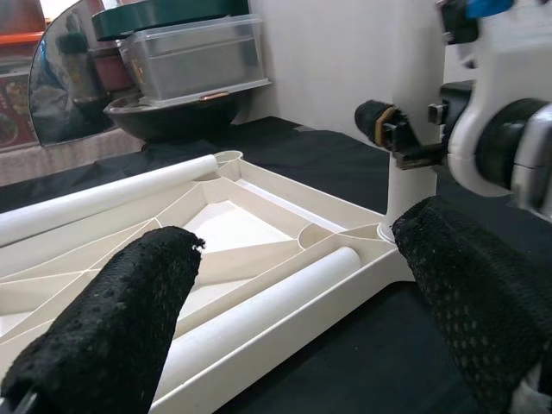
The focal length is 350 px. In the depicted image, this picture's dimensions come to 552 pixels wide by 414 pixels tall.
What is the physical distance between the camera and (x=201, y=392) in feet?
0.663

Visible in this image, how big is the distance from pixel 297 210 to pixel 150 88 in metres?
0.519

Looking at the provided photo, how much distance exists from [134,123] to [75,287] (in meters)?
0.534

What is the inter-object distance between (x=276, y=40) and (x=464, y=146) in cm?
62.9

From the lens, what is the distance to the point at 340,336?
0.816 ft

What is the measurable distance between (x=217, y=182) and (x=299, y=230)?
0.159 meters

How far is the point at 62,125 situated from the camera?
92.5 cm

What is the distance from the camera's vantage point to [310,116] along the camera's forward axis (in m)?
0.713

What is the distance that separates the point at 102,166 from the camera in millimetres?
687

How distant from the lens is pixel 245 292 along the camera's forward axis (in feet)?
0.880

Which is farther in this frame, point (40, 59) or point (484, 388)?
point (40, 59)

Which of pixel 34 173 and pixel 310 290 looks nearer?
pixel 310 290

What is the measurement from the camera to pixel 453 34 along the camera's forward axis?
17.1cm

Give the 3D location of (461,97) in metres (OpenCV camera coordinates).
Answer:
(0.102, -0.062, 0.192)

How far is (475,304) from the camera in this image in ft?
0.228

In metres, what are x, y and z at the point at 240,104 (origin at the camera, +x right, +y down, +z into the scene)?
(-0.087, -0.242, 0.818)

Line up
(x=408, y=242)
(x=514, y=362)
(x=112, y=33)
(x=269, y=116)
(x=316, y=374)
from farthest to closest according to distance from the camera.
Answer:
(x=269, y=116) > (x=112, y=33) > (x=316, y=374) > (x=408, y=242) > (x=514, y=362)

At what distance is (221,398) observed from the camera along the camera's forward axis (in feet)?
0.691

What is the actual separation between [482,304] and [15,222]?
44.9cm

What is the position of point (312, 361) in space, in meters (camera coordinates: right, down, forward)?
(0.024, 0.103, 0.234)

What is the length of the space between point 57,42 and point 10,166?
342 millimetres

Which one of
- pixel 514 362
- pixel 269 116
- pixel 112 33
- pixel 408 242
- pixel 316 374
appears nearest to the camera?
pixel 514 362

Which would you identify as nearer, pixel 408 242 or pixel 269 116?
pixel 408 242
